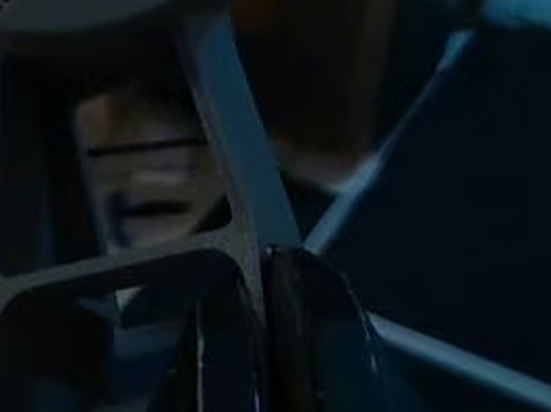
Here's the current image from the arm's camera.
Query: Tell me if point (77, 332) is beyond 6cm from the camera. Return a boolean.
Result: true
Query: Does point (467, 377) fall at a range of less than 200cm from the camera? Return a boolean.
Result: true
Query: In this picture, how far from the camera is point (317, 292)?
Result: About 9.2cm from the camera.
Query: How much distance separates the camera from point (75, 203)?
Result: 13.5cm from the camera.
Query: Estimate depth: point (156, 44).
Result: Looks like 11.2cm.
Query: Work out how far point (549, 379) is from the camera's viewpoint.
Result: Roughly 104.9cm from the viewpoint.
